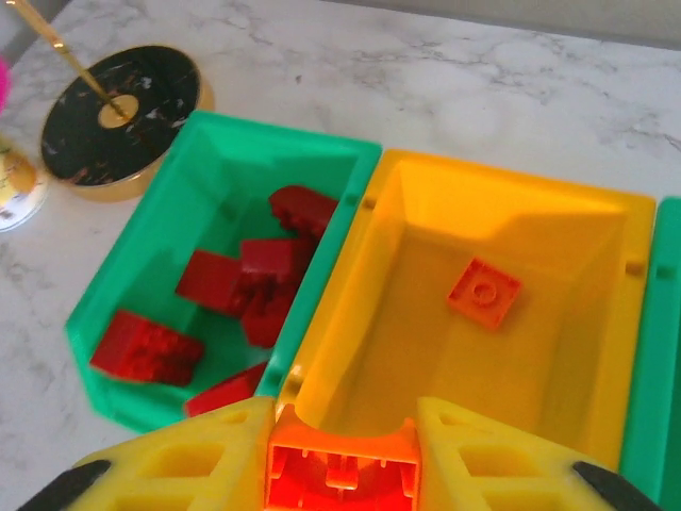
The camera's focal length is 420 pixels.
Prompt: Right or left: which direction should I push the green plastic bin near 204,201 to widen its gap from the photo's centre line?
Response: Left

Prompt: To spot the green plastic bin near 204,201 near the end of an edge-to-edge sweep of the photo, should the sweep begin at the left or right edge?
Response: Right

